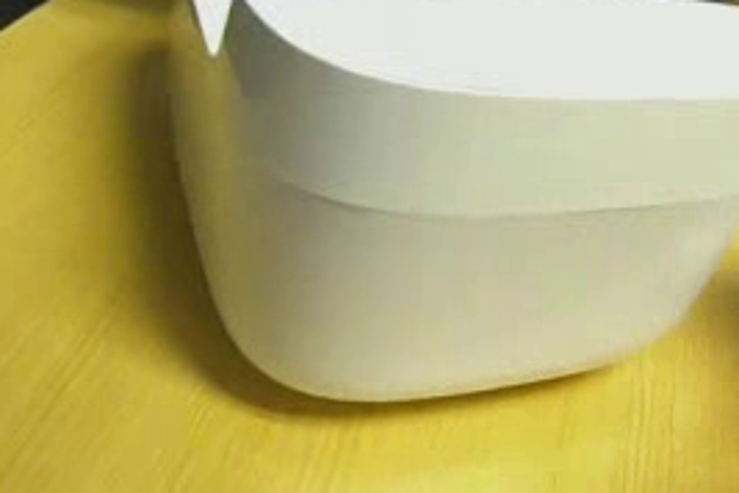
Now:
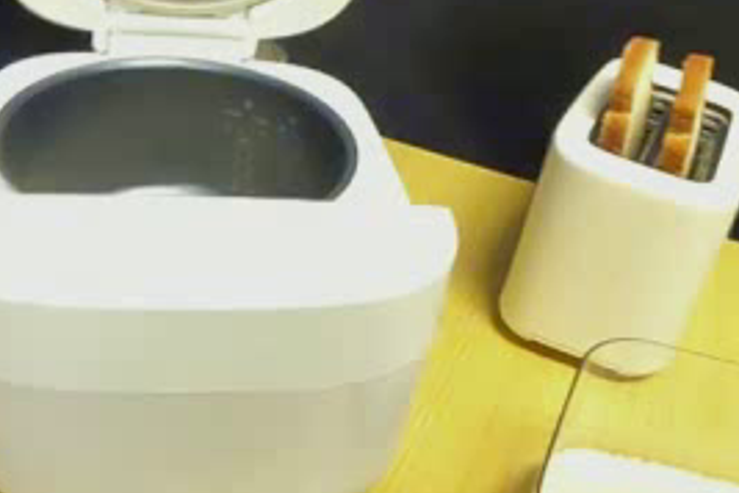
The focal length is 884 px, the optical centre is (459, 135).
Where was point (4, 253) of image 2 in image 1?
[418, 37]
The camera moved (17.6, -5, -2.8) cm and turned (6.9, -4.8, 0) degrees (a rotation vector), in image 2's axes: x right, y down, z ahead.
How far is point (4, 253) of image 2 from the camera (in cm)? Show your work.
Same point in image 1: (418, 37)
Lens distortion: too large to triangulate
Depth ~ 29.1 cm
